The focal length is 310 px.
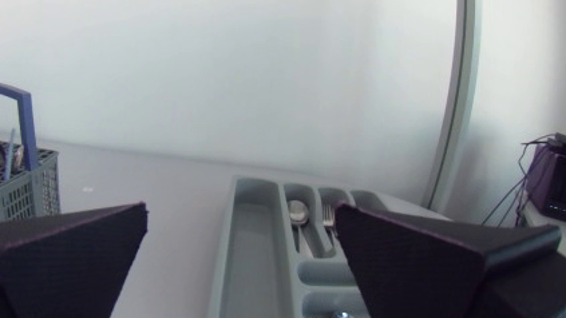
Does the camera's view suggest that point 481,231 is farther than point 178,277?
No

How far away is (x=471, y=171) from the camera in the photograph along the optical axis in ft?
3.31

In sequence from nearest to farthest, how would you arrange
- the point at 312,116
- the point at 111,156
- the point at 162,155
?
the point at 111,156
the point at 162,155
the point at 312,116

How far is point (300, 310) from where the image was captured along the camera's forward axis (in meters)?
0.28

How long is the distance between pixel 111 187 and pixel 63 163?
17.8 cm

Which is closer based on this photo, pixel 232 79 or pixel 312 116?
pixel 232 79

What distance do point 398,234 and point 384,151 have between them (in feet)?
2.89

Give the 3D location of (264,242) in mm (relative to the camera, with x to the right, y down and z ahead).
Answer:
(-27, 129, 457)

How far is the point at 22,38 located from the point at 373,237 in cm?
100.1

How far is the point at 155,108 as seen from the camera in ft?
2.43

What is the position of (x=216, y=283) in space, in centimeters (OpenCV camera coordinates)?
(-6.5, 13.0, 29.0)

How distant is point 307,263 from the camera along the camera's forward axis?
1.145 ft

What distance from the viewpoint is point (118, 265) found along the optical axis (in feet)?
0.24

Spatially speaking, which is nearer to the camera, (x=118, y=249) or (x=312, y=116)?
(x=118, y=249)

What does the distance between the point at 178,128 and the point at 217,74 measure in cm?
17.8

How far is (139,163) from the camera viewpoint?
68.2cm

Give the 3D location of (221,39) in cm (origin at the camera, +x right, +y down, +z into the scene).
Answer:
(-15.3, -30.5, 72.3)

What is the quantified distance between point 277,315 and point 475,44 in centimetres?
69.3

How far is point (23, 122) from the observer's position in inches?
9.41

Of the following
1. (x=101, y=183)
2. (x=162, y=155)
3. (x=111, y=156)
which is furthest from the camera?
(x=162, y=155)

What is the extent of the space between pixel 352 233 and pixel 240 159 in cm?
74.4

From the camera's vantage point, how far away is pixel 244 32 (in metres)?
0.73

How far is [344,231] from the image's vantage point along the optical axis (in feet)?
0.32
